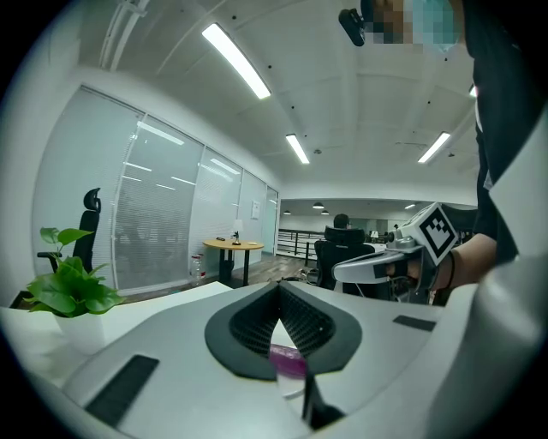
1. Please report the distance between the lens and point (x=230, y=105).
2.14 metres
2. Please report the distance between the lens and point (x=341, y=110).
2.13 metres
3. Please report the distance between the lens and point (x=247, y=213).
3.17 metres
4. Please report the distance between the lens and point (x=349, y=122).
2.37 metres
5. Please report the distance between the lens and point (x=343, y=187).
3.81 metres
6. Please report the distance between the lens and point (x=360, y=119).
2.21 metres
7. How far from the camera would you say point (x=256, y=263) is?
3.35 metres
